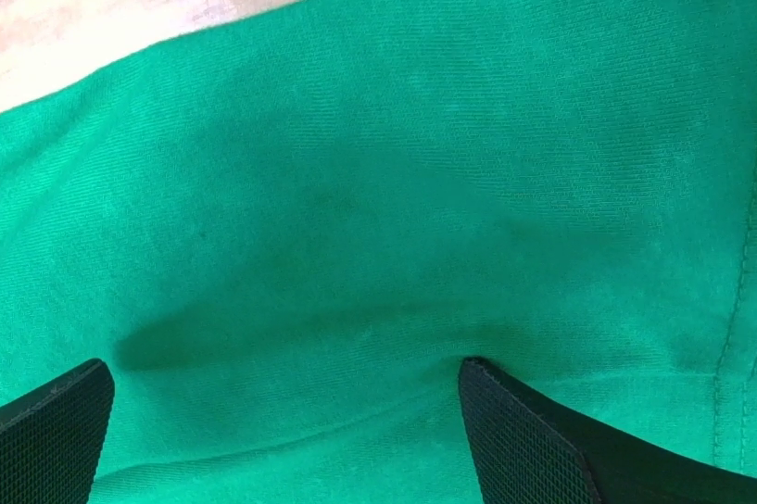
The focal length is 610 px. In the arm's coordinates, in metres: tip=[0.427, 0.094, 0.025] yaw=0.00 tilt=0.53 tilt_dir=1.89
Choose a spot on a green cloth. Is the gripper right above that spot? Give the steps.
Green cloth: pixel (527, 160)
Going straight down, the gripper lands at: (289, 361)
Offset right in the picture ≈ 0.053 m
Offset up in the picture ≈ 0.052 m
Picture right, in the arm's axes = (cos(yaw), sin(yaw)) = (cos(0.00), sin(0.00)) = (1.000, 0.000)
Picture up, in the arm's axes = (-sin(yaw), cos(yaw)) = (0.000, 1.000)
Move = offset right · picture right + offset up · picture up = 0.053 · (1.000, 0.000) + 0.052 · (0.000, 1.000) = (0.053, 0.052) m
Target = tip + move = (0.427, 0.094) + (0.053, 0.052) = (0.480, 0.146) m
Length of the move = √(0.053² + 0.052²) = 0.074 m
Lined up (within 0.02 m)? 0.074 ≥ 0.02, so no
